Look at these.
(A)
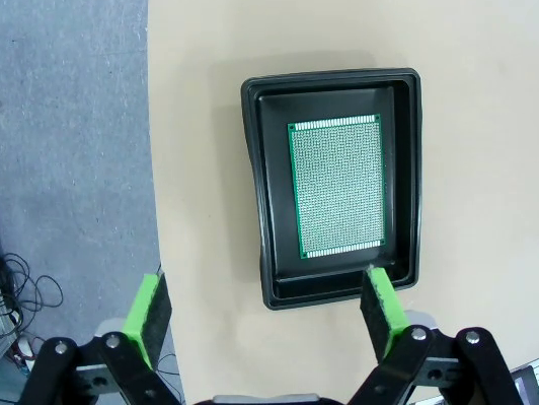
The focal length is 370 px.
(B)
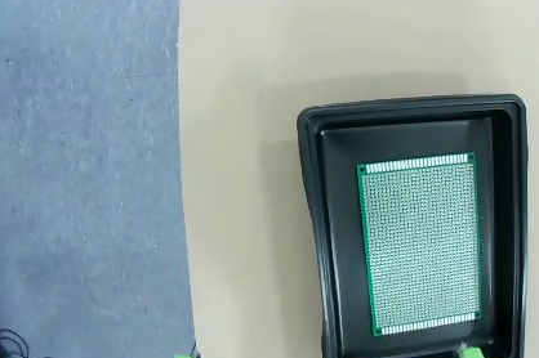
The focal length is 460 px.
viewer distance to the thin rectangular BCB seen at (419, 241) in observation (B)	30.5 centimeters
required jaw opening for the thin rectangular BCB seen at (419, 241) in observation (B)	8.0 centimeters
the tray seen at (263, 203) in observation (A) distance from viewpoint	27.4 centimeters
